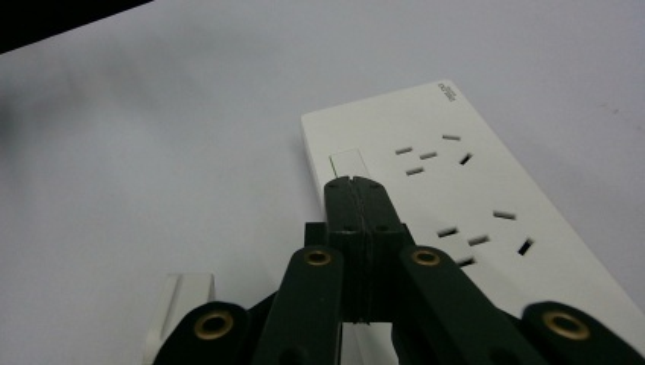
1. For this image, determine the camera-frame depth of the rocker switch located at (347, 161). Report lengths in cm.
15.1 centimetres
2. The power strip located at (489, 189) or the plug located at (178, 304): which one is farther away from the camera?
the power strip
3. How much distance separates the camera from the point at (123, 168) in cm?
20.1 centimetres
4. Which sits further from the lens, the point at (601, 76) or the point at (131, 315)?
the point at (601, 76)
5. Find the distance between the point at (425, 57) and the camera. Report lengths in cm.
23.2 centimetres
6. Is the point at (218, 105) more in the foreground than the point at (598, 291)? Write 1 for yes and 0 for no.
0
